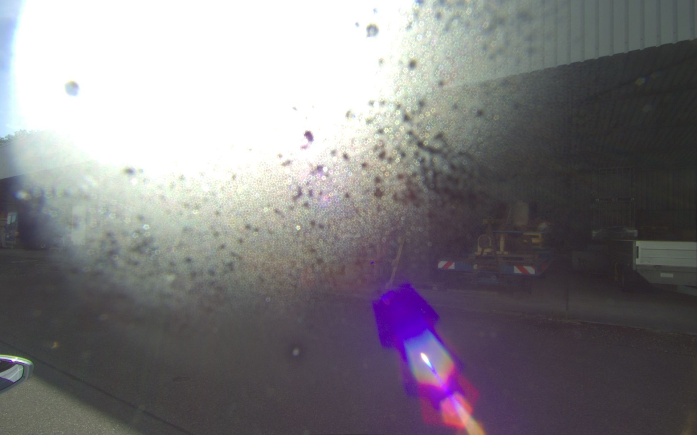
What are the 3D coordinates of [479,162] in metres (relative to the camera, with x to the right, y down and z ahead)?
(6.25, -2.87, 17.13)

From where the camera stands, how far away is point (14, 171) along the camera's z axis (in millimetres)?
18470

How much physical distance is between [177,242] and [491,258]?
9.44 metres

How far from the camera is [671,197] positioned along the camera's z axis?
619 inches

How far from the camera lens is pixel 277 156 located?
18.2 meters

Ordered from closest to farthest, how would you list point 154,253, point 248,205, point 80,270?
1. point 80,270
2. point 154,253
3. point 248,205

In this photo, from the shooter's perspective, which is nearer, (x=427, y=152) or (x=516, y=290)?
(x=516, y=290)

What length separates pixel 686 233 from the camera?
13.8m

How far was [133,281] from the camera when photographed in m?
9.43

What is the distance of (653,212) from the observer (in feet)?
42.7

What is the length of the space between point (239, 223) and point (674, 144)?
19877mm

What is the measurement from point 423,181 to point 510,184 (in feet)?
43.6

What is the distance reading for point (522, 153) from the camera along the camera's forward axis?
15.5 m

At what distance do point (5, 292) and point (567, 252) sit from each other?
15633 mm

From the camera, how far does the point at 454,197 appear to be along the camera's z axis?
386 inches

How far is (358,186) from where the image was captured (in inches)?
949

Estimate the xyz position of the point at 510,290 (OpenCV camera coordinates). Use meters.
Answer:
(3.63, 1.44, 8.01)

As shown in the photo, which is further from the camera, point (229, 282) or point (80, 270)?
point (80, 270)

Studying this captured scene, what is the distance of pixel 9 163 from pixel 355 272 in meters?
20.9

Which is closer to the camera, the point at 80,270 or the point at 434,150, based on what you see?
the point at 80,270

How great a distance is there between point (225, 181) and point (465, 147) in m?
17.4

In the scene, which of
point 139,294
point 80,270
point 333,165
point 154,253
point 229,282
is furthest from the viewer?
point 333,165

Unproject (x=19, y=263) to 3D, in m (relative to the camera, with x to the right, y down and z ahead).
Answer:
(-12.81, 1.47, 13.87)
